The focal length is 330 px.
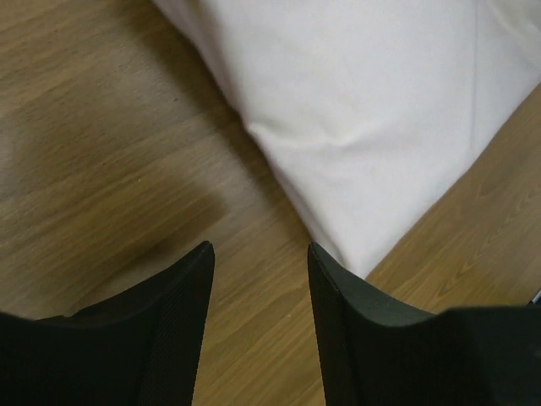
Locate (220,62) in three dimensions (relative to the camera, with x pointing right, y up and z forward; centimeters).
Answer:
(-2.4, 6.7, 15.1)

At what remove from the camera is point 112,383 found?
0.061m

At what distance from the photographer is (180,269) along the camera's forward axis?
0.354 feet

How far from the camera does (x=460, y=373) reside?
0.033 m

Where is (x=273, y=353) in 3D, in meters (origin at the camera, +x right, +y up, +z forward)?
(0.000, -0.099, 0.222)

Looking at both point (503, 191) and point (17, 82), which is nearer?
point (17, 82)

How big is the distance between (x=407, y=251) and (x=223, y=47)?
216mm

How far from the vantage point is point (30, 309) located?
0.453 ft

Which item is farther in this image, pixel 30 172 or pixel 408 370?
pixel 30 172

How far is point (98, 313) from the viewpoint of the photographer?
0.072 metres

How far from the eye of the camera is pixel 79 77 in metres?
0.128

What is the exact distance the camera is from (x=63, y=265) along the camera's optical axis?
0.463 feet

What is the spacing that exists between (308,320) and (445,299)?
0.183 metres

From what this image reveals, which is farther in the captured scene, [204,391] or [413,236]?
[413,236]

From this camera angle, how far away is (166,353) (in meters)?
0.083

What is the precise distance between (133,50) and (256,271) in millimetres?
129

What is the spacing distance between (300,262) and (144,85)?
136 mm
